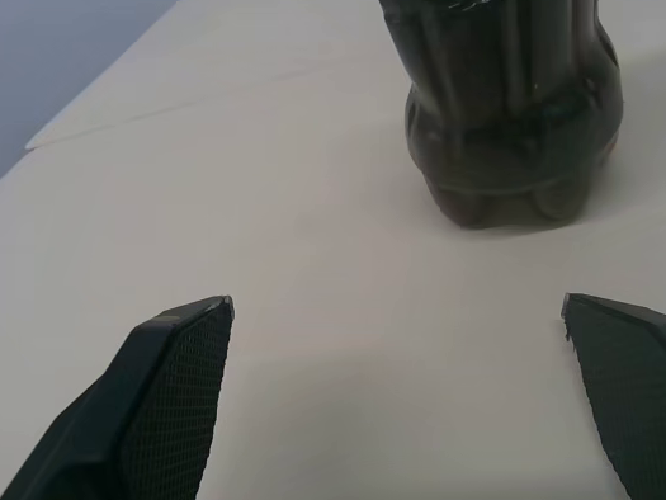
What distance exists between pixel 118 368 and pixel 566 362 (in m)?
0.088

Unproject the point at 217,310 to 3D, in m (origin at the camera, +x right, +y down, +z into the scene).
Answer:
(-0.021, 0.011, 0.094)

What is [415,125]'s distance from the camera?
0.130 m

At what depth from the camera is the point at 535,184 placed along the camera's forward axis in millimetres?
121

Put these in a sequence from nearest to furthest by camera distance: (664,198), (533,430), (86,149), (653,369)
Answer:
(653,369) < (533,430) < (664,198) < (86,149)

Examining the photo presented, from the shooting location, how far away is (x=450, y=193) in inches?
5.25

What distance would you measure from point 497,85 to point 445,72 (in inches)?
0.47

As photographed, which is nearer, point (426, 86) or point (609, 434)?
point (609, 434)

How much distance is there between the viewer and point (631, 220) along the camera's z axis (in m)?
0.131

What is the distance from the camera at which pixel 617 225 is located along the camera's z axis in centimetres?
13.2

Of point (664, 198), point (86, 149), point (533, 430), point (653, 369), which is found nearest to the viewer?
point (653, 369)

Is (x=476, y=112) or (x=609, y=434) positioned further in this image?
(x=476, y=112)

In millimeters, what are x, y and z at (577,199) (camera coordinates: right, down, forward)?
(65, -13, 128)

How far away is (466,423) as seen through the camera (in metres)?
0.101

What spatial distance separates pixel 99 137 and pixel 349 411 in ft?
0.979

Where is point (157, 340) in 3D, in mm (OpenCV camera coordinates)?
(-25, 13, 72)

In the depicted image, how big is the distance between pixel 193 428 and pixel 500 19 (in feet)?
0.312

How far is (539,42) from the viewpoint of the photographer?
4.10 inches

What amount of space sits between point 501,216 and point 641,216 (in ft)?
0.122

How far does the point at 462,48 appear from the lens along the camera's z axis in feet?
0.343

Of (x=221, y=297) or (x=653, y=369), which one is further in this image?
(x=221, y=297)

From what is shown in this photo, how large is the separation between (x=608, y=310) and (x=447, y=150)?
5.6 centimetres

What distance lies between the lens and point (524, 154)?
0.117 m
